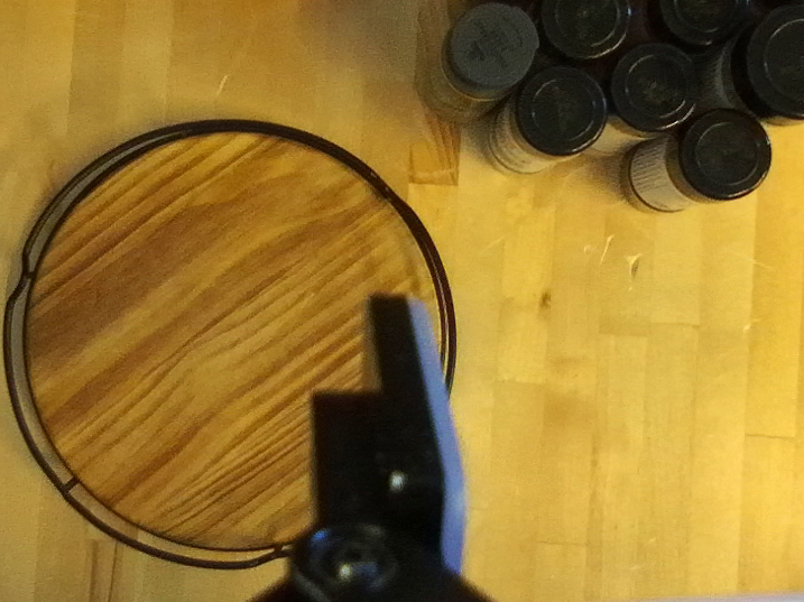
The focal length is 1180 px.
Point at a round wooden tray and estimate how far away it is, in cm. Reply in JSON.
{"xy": [212, 250], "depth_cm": 64.8}
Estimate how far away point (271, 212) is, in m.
0.648
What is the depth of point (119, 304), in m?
0.648
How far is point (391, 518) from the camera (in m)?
0.111
